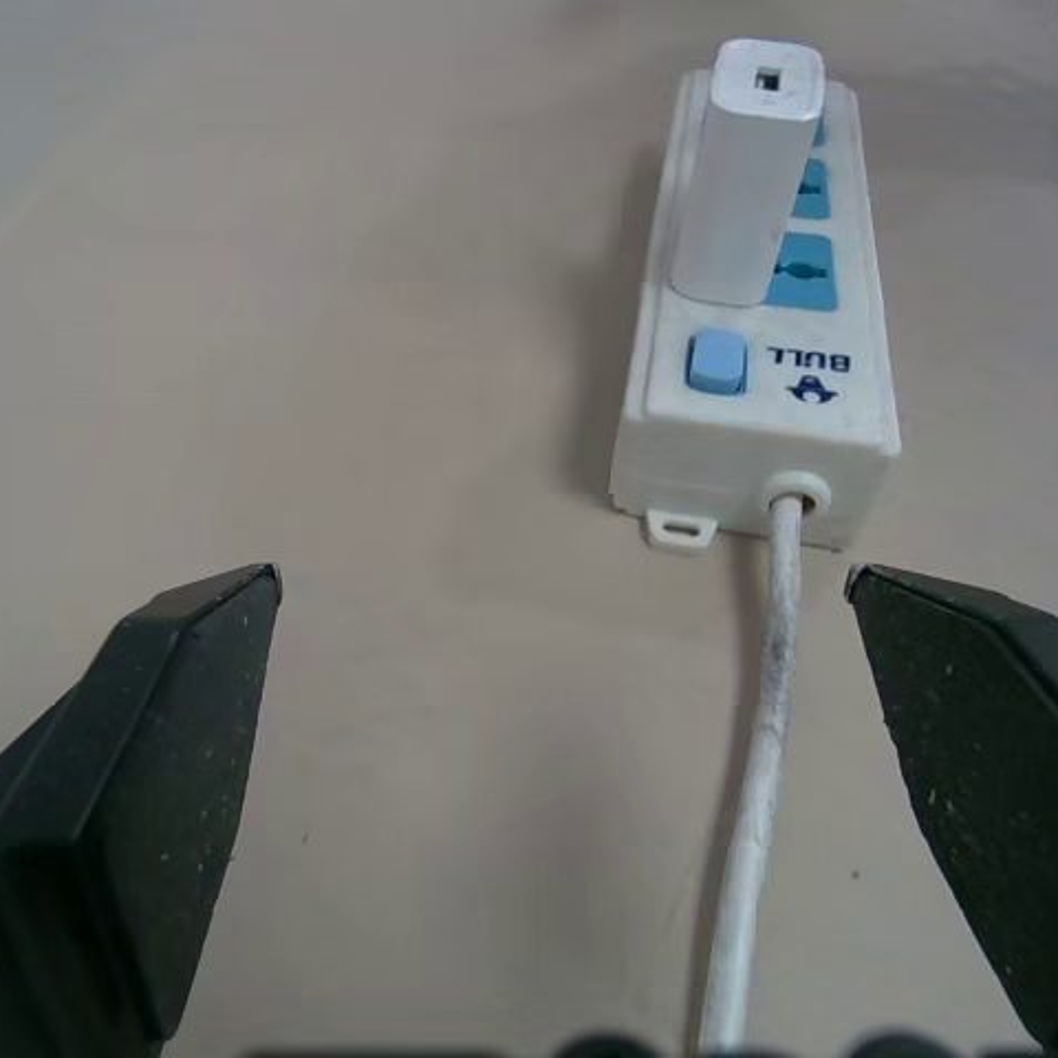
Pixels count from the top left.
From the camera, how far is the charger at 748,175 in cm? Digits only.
16.4
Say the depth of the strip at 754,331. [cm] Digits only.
18.0
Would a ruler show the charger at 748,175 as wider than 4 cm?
no
